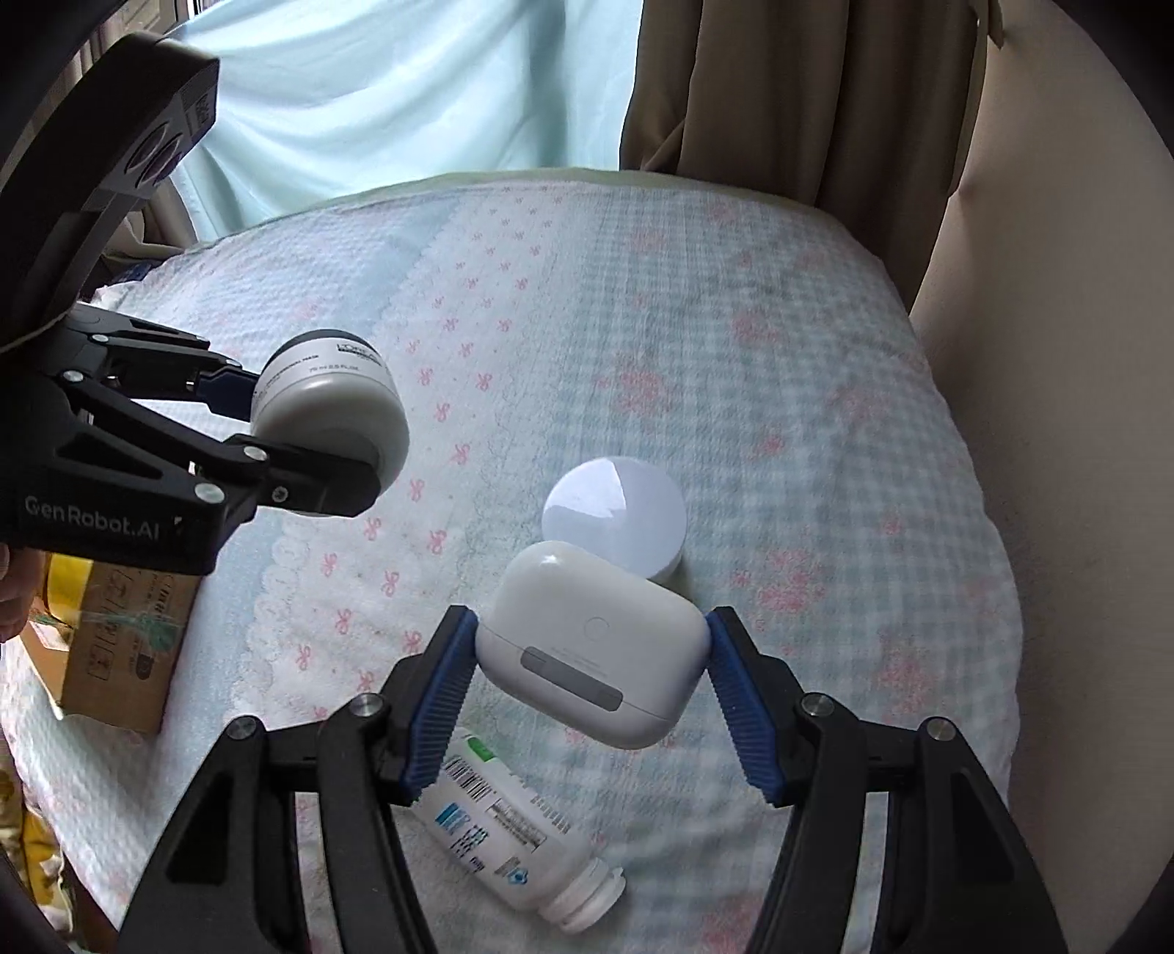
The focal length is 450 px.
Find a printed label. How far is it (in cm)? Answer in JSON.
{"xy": [519, 831], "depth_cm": 14.3}
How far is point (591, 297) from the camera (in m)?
0.347
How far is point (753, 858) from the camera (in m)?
0.155
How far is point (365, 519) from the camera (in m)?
0.260
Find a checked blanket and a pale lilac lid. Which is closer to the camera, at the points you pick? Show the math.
Checked blanket: at (807, 367), depth ≈ 30.4 cm
Pale lilac lid: at (615, 517), depth ≈ 20.9 cm
Depths: 20.9 < 30.4
Closer to the camera: pale lilac lid
